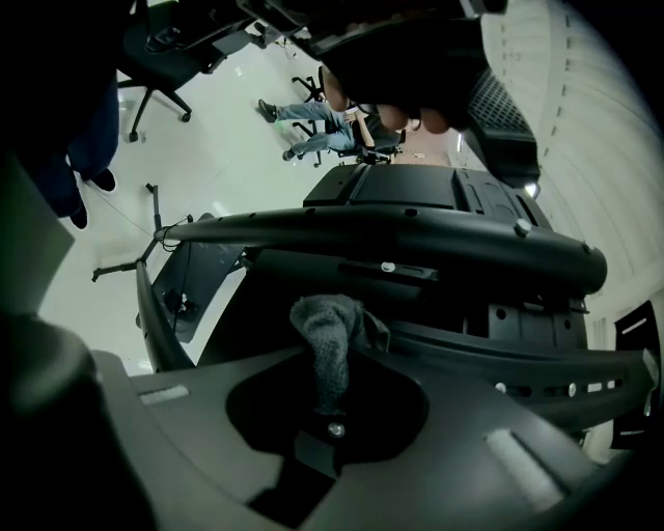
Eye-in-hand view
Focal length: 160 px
- Tell me how far into the scene the point at (307, 155) sits, measured from the camera. (in cm)
= 184.5
- How much farther off is the point at (280, 183) than the point at (425, 189)? (in cm)
= 122.3
- what's the gap in depth from the point at (297, 272) to the point at (328, 129)
(in cm)
= 110.4
- Determine whether the point at (238, 137) is positioned farther from the camera than the point at (358, 191).
= Yes
